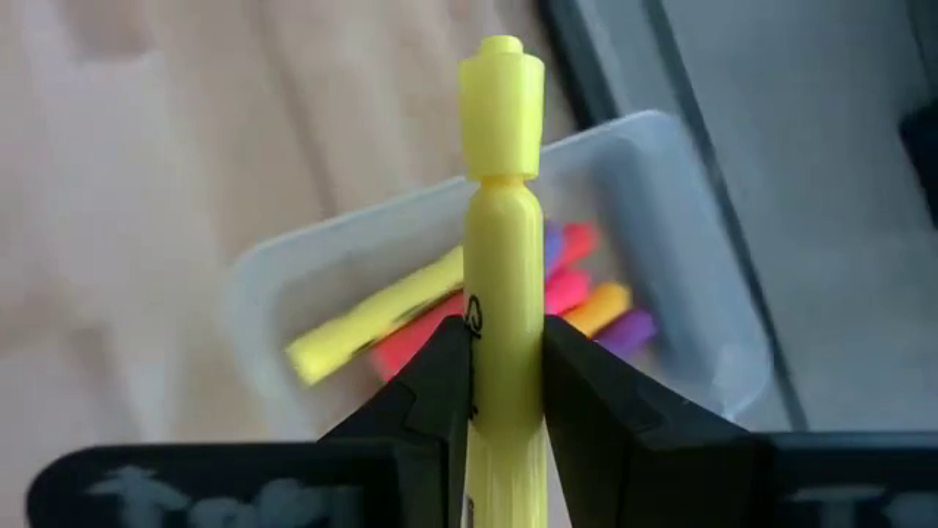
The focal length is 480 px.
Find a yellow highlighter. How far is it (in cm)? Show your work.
Position in the image: (503, 74)
Edge pixels: (465, 282), (542, 282)
Size in the image = 542 - 465 = 77 px
Physical size: about 1.5 cm
Depth = focal length * physical size / size in the image = 480 * 1.5 / 77 = 9.4 cm
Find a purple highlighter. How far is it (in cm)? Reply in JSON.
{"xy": [630, 330], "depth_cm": 23.7}
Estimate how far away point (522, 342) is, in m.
0.093
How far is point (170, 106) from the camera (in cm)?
18.8
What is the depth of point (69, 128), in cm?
17.5
